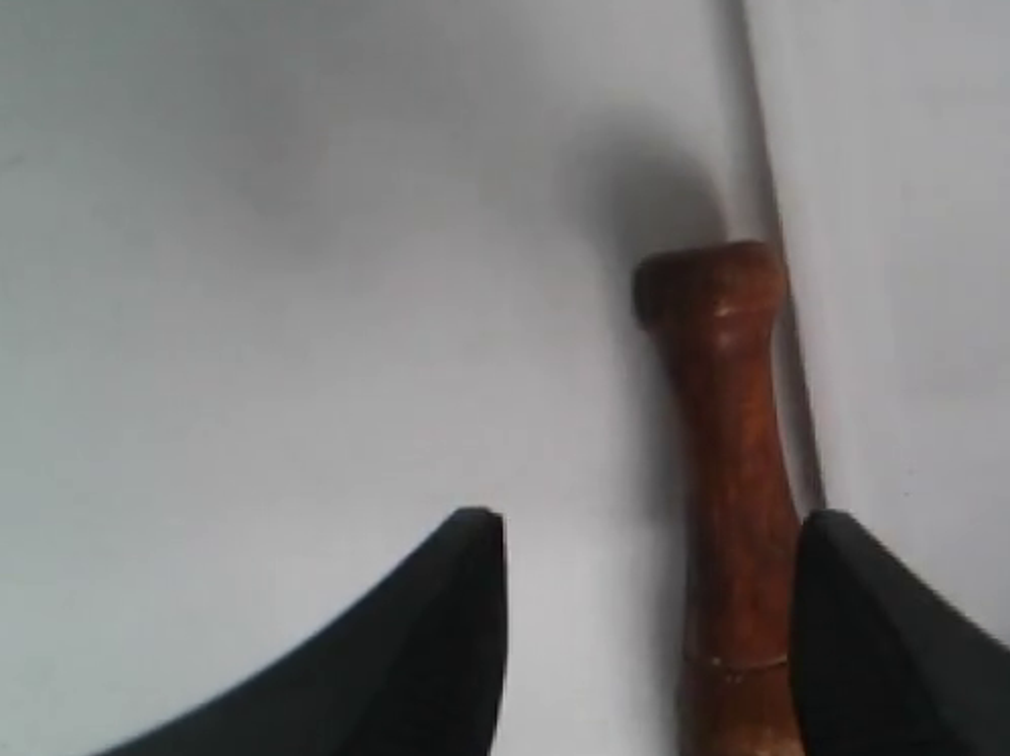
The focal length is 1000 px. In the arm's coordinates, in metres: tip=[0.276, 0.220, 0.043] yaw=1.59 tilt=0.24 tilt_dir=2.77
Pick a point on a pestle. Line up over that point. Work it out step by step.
Pestle: at (727, 519)
Where the gripper would land: (612, 495)
Error right in the picture ~ 0.017 m
Error up in the picture ~ 0.003 m
Picture right, in the arm's axes = (cos(yaw), sin(yaw)) = (cos(1.59), sin(1.59)) = (-0.019, 1.000)
Picture up, in the arm's axes = (-sin(yaw), cos(yaw)) = (-1.000, -0.019)
Move = error right * picture right + error up * picture up = 0.017 * (-0.019, 1.000) + 0.003 * (-1.000, -0.019) = (-0.003, 0.017) m
Target = tip + move = (0.276, 0.220) + (-0.003, 0.017) = (0.273, 0.237) m
Length of the move = sqrt((-0.003)**2 + 0.017**2) = 0.017 m
Already lined up (within 0.02 m)? 0.017 < 0.02, so yes
